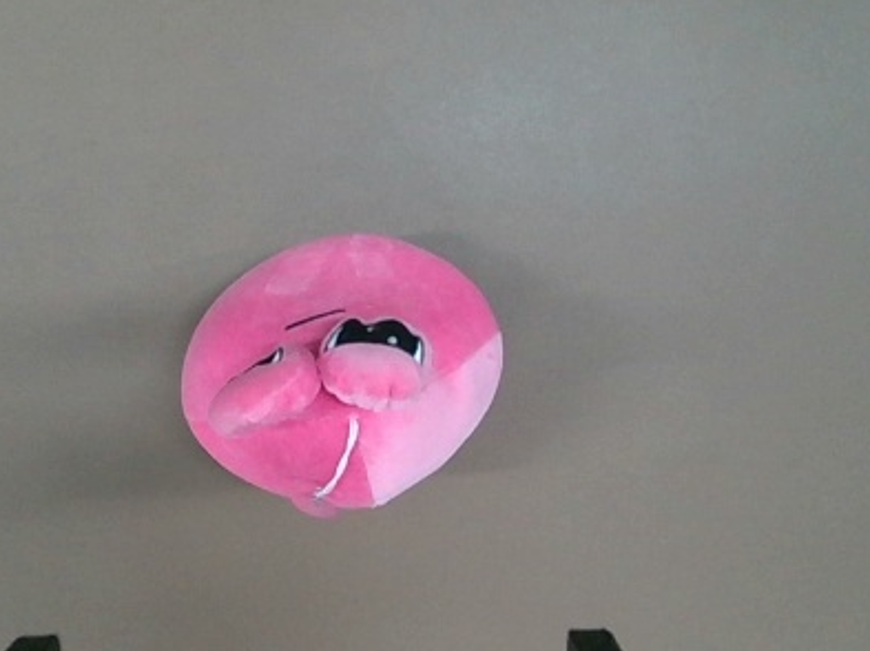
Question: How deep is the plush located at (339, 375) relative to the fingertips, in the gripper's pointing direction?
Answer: 249 mm

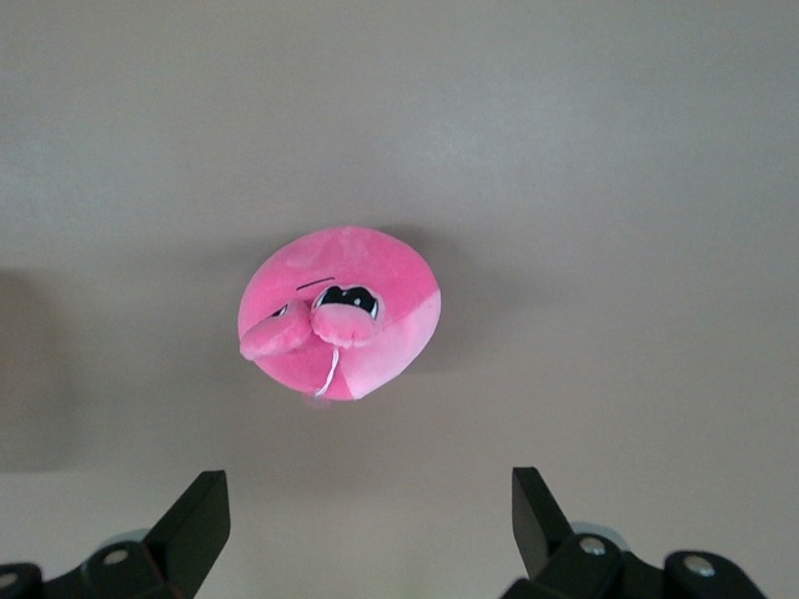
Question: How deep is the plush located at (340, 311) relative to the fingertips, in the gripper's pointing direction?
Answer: 194 mm

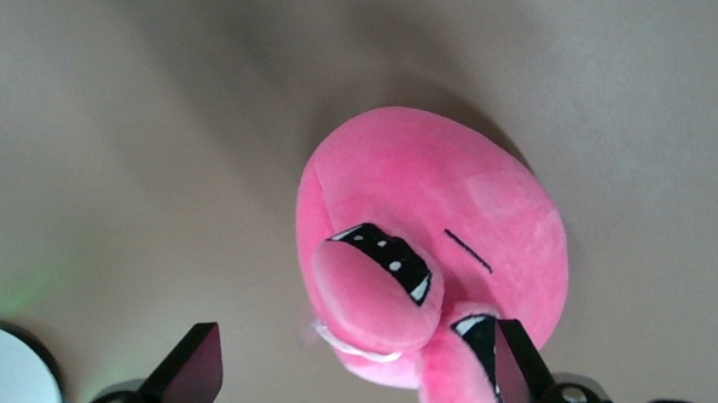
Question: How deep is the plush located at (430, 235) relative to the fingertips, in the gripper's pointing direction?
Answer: 75 mm

